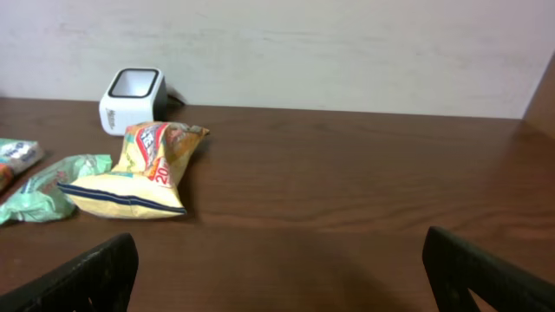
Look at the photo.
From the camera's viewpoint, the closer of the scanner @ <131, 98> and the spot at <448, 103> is the scanner @ <131, 98>.
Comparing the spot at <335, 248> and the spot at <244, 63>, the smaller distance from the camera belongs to the spot at <335, 248>.
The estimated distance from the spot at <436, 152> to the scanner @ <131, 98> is 52.3 centimetres.
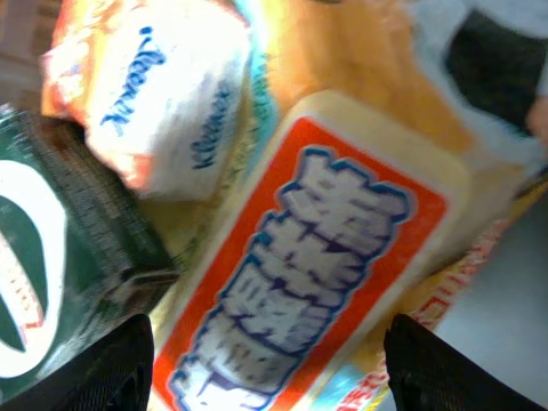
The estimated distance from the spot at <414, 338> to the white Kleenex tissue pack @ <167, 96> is 7.6 centimetres.
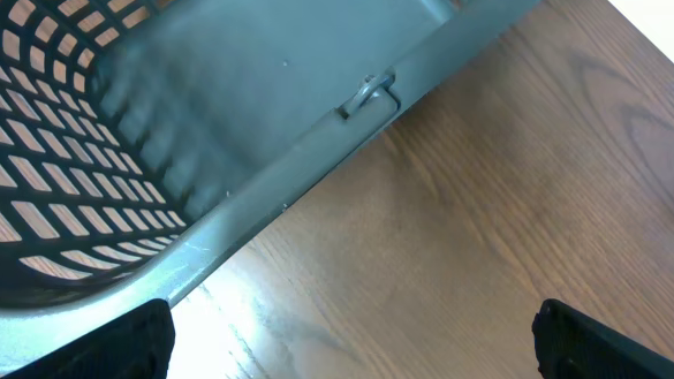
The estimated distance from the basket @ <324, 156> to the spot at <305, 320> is 29.9 centimetres.
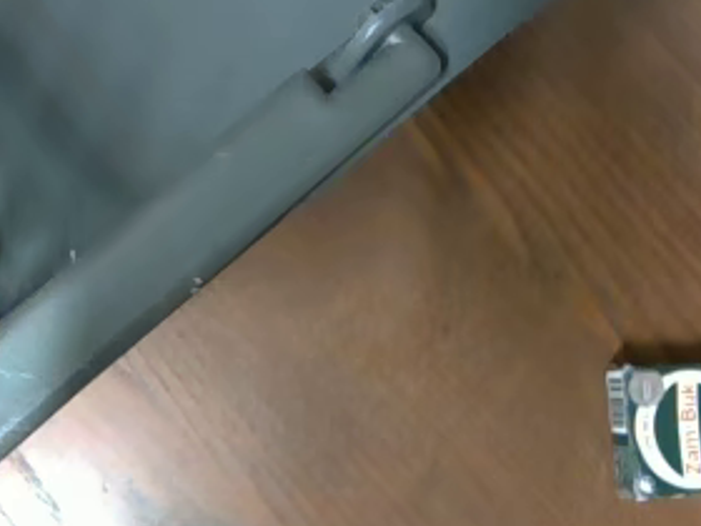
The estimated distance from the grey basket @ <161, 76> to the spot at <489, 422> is 22.8 centimetres.
